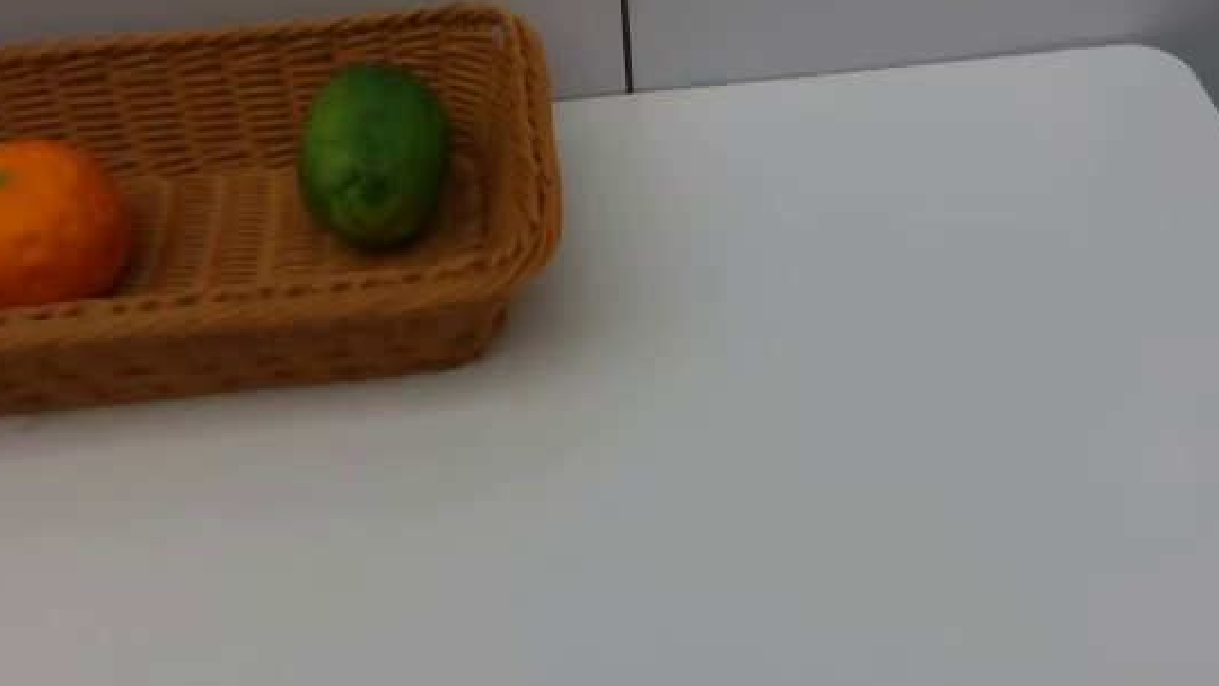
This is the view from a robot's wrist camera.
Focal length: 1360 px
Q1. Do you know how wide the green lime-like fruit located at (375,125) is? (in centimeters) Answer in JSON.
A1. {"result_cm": 5.3}

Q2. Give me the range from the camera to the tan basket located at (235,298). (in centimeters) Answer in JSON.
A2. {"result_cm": 44.5}

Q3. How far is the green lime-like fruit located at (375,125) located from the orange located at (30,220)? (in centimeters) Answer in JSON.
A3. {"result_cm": 12.4}

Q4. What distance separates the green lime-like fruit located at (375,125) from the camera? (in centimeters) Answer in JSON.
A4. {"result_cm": 49.0}

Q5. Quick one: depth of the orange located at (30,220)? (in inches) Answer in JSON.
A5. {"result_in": 18.9}

